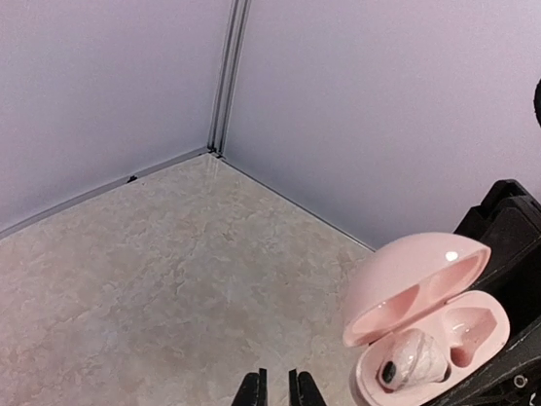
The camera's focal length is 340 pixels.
Could you tell me how far apart the case near [418, 321] and the spot at [95, 140] really are? No need to be exact. -> The distance is about 64 cm.
Could you tell me how far apart the spot at [220, 131] and the spot at [34, 357] really are? No need to be exact. -> The distance is about 66 cm.
Could you tell me how far apart the spot at [102, 220] and the spot at [524, 228] really are? No need to be exact. -> The distance is about 58 cm.
Could you tell me how far apart the spot at [482, 94] and the spot at [479, 38] really are? No need to be exact. -> The distance is about 9 cm.
Estimate the distance from the camera to the spot at [479, 38]. No need to be exact. -> Depth: 44 cm.
Distance of the case near [418, 321] from the lens? No need to be exact. -> Somewhere near 8 cm.
